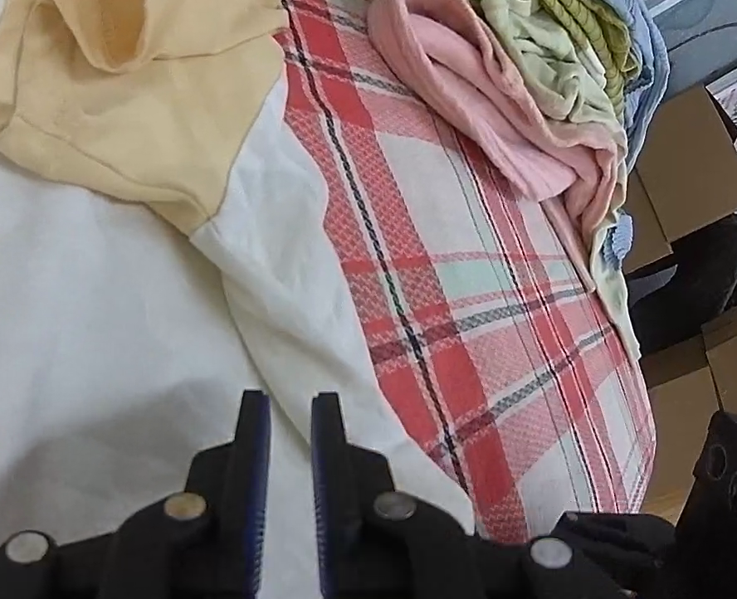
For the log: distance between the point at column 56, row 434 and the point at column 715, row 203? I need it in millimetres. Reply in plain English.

The distance separating the point at column 56, row 434 and the point at column 715, row 203 is roughly 1332 mm.

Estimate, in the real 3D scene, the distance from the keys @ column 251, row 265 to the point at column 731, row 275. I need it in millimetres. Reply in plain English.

I can't tell, because I don't see any keys.

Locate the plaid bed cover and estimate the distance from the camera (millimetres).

column 429, row 225, 284 mm

